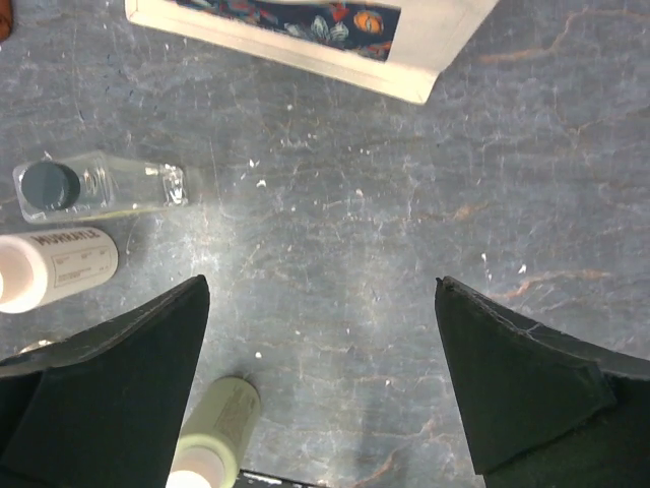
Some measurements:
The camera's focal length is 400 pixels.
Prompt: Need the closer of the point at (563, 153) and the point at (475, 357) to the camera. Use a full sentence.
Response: Of the point at (475, 357) and the point at (563, 153), the one nearer the lens is the point at (475, 357).

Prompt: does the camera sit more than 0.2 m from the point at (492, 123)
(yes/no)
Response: Yes

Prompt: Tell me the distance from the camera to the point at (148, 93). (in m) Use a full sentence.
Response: The depth at the point at (148, 93) is 0.444 m.

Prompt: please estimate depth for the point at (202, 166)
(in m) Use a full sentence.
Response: The depth at the point at (202, 166) is 0.451 m.

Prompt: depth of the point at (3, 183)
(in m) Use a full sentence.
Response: In this image, the depth of the point at (3, 183) is roughly 0.459 m.

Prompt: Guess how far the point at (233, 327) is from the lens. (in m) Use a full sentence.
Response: Relative to the camera, the point at (233, 327) sits at a depth of 0.471 m.

